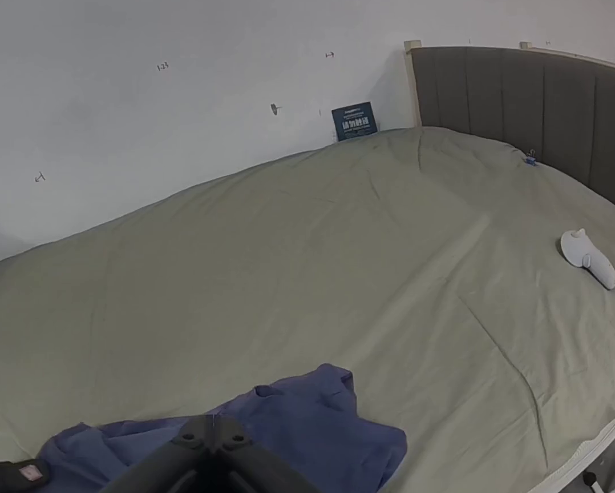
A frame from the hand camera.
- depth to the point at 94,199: 1.089 m
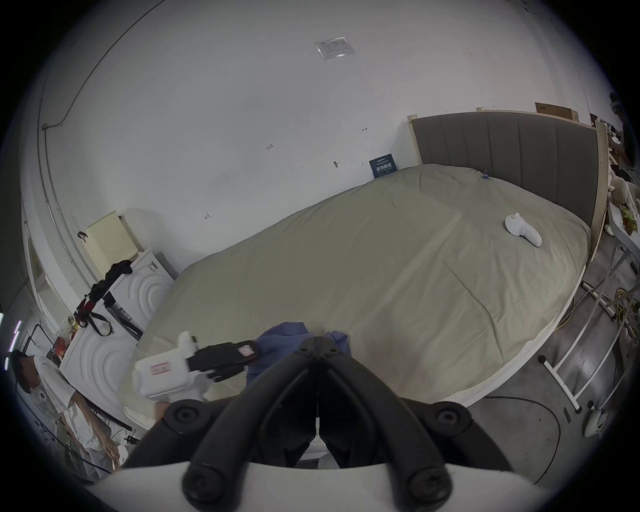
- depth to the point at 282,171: 1.131 m
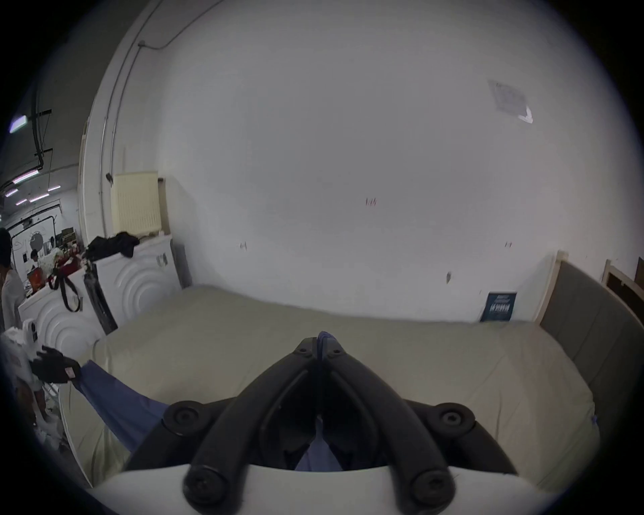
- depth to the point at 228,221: 0.937 m
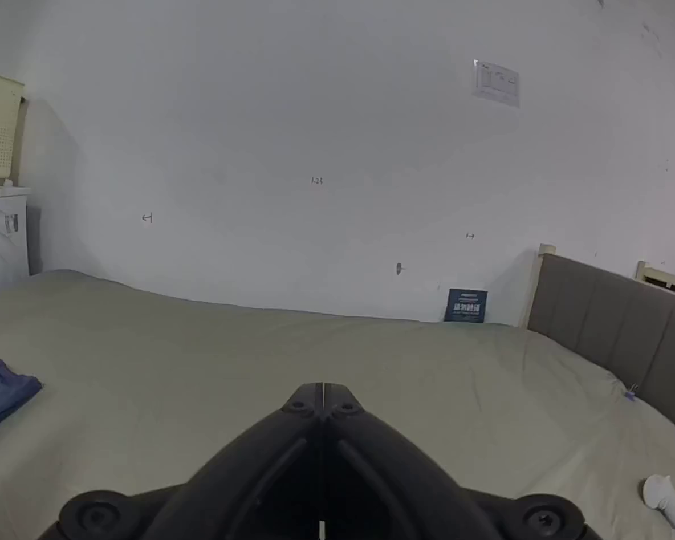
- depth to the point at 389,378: 0.743 m
